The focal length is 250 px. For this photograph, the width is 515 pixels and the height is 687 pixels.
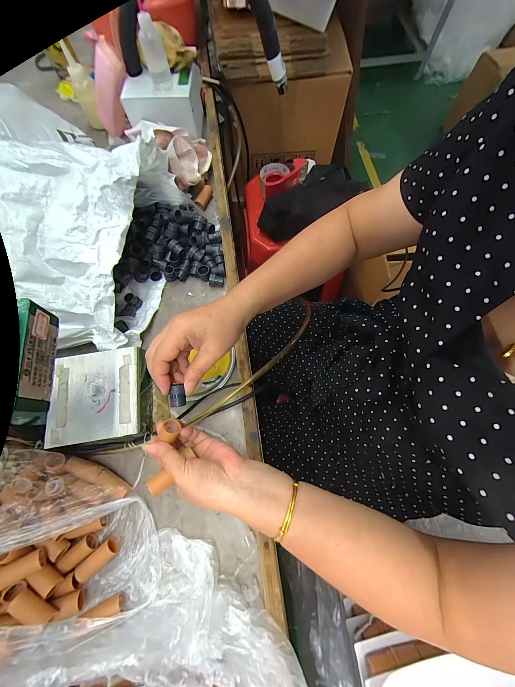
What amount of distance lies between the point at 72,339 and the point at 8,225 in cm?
16.3

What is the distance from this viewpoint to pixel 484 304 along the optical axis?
0.17 m

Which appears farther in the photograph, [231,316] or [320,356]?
[320,356]

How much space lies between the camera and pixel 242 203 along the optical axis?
3.118 feet

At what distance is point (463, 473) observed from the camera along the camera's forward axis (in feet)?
0.52

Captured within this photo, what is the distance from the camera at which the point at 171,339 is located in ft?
0.83

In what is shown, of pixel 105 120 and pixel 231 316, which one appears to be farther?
pixel 105 120

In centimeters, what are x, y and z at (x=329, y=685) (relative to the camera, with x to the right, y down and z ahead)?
(12.3, 58.3, 43.2)

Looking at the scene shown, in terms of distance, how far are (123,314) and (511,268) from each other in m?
0.46

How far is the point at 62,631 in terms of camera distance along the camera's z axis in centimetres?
26.8

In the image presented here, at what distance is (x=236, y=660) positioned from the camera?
9.82 inches

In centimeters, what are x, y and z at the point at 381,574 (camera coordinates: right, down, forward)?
(10.9, 20.3, 22.3)

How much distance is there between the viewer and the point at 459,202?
17.6cm

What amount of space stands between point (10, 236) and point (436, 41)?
87.33 inches

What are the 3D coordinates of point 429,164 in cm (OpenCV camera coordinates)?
(15.9, -16.5, 23.4)

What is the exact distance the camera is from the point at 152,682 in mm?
238

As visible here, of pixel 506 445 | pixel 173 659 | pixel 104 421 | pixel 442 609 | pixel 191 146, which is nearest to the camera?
pixel 506 445

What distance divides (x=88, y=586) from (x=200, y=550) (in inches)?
5.66

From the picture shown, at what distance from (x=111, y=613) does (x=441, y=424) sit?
404 mm

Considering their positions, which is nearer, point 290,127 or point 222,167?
point 222,167

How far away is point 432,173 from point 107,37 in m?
0.67

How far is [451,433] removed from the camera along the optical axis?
0.546 feet

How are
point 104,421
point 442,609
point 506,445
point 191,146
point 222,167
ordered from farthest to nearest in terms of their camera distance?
point 222,167, point 191,146, point 104,421, point 442,609, point 506,445
